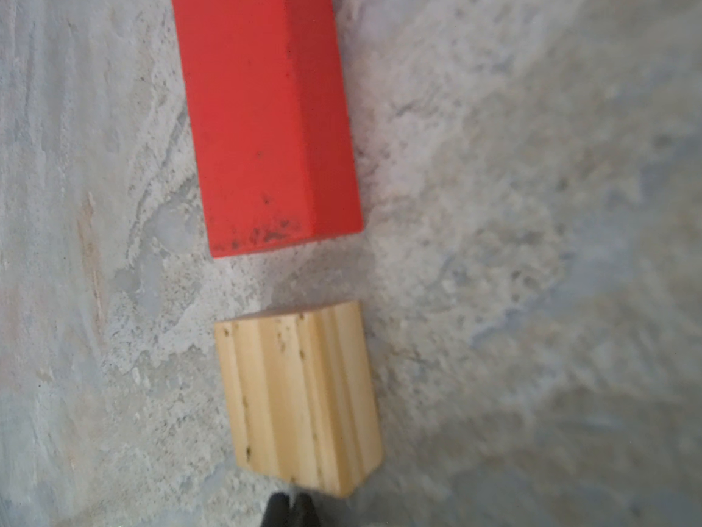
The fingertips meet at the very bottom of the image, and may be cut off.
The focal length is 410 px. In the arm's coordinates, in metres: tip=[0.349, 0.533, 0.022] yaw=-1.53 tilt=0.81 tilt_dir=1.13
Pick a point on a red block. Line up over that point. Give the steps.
Red block: pixel (261, 75)
Where the gripper would land: (306, 510)
Offset right in the image ≈ 0.006 m, after correcting for the viewing angle (in raw pixels, the point is left of the landing spot)
Offset up in the image ≈ 0.086 m
Image right, in the arm's axes = (cos(yaw), sin(yaw)) = (cos(-1.53), sin(-1.53)) = (0.041, -0.999)
Image up, in the arm's axes = (-sin(yaw), cos(yaw)) = (0.999, 0.041)
Move = offset right × image right + offset up × image up = 0.006 × (0.041, -0.999) + 0.086 × (0.999, 0.041) = (0.086, -0.002) m
Goal = tip + move = (0.349, 0.533) + (0.086, -0.002) = (0.435, 0.531) m
Distance to move = √(0.086² + (-0.002)²) = 0.086 m
Lined up already (within 0.02 m)? 0.086 ≥ 0.02, so no
